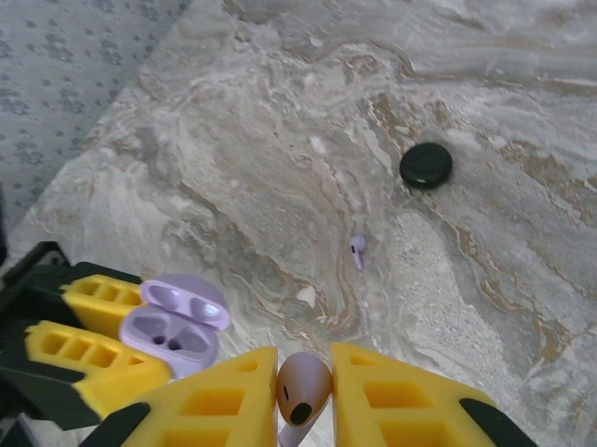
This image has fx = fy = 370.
Is the lavender charging case at (174, 328) broader than 3 centimetres?
[A] No [B] Yes
[B] Yes

If the robot picked up the lavender charging case at (174, 328) and set it down at the lavender earbud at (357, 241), would the object move farther from the camera or closer to the camera?
[A] farther [B] closer
[A] farther

For grasp planning: is the width of the small black round puck more than 9 centimetres?
[A] No [B] Yes
[A] No

Moving the lavender charging case at (174, 328) toward the small black round puck: up or down, as seen in the picture?
[A] down [B] up
[B] up

With the lavender earbud as the reference, is the lavender charging case at (174, 328) down or up on screen?
[A] up [B] down
[B] down

Would you say the small black round puck is farther from the viewer than the lavender charging case at (174, 328), or closer to the viewer?
[A] closer [B] farther
[B] farther

